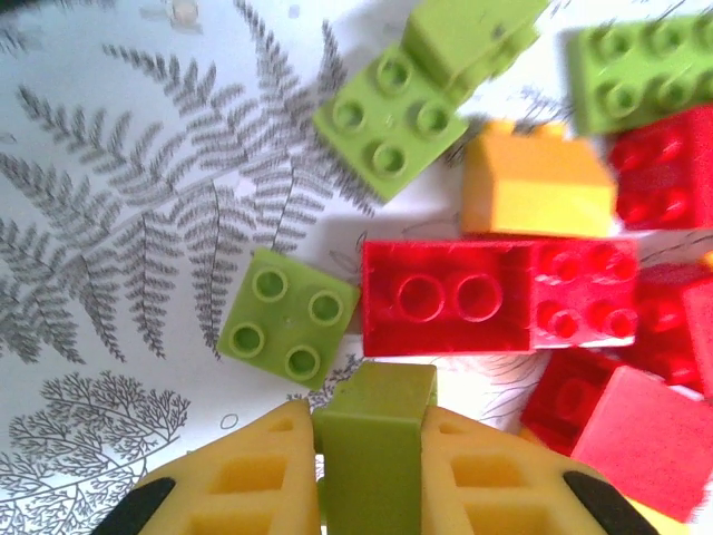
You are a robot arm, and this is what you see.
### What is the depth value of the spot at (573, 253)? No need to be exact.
120 mm

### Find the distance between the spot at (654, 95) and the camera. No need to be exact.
130 mm

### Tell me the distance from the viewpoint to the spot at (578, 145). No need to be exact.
124 mm

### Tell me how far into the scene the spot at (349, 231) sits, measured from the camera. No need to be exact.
139 mm

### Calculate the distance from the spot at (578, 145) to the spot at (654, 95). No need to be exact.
32 mm

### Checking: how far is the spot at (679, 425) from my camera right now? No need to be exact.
115 mm

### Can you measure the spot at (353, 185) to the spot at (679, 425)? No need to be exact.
114 mm

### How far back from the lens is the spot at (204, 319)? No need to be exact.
139 mm

